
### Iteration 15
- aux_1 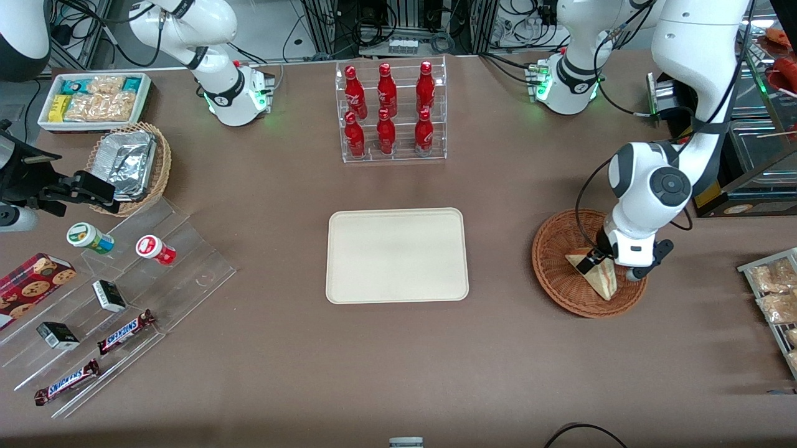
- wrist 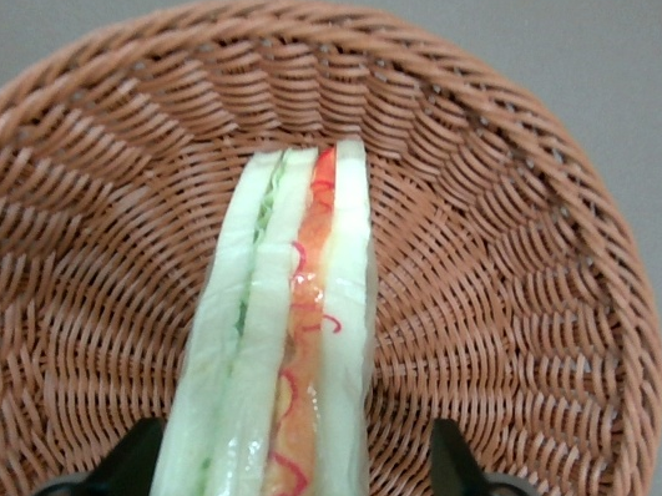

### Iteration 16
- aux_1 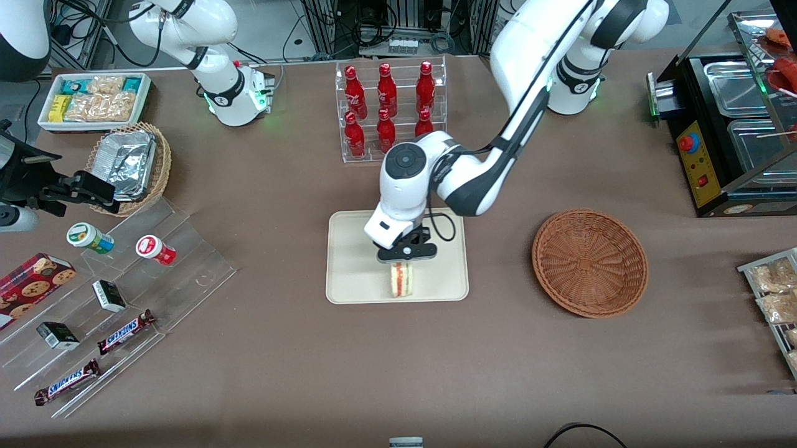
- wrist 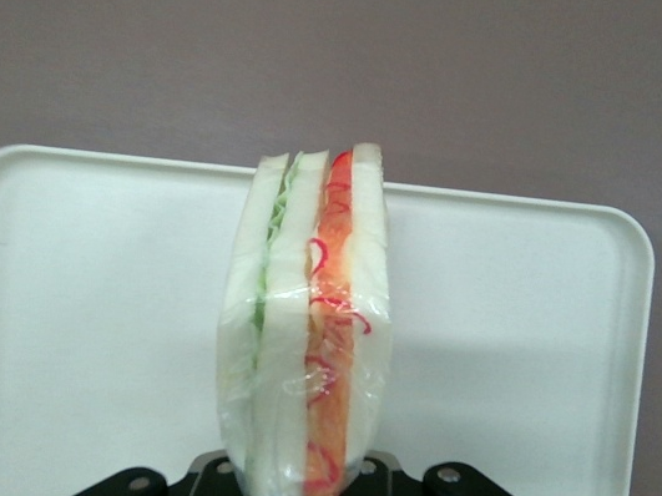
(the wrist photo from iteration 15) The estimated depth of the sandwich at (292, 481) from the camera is 10.5 centimetres.
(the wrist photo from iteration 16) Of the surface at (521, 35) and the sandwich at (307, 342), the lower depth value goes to the sandwich at (307, 342).
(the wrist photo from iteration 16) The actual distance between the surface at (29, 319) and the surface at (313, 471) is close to 22.3 centimetres.
